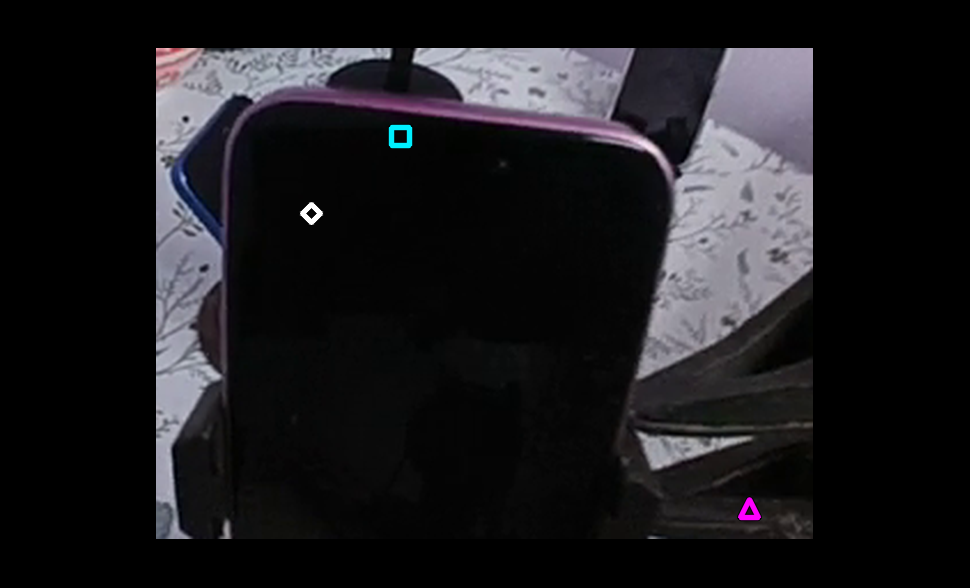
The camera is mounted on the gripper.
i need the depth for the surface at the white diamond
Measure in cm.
Roughly 12.3 centimetres.

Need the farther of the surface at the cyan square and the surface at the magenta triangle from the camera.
The surface at the magenta triangle.

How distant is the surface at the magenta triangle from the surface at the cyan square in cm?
Roughly 10.1 centimetres.

